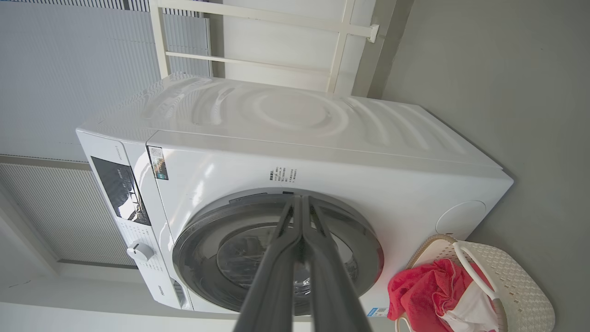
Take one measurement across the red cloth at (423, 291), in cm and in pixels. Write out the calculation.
Actual size ≈ 15.7 cm
Endpoints: (391, 279), (456, 304)
Size in the image = √((456 - 391)² + (304 - 279)²) = 70 px
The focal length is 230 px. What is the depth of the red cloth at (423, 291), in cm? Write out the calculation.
Depth = focal length × actual size / size in the image = 230 × 15.7 / 70 = 51.6 cm
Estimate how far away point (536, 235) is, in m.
0.410
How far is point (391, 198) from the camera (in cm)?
46.2
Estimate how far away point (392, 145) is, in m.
0.491
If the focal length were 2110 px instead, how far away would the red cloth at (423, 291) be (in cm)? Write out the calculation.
Depth = focal length × actual size / size in the image = 2110 × 15.7 / 70 = 473.2 cm
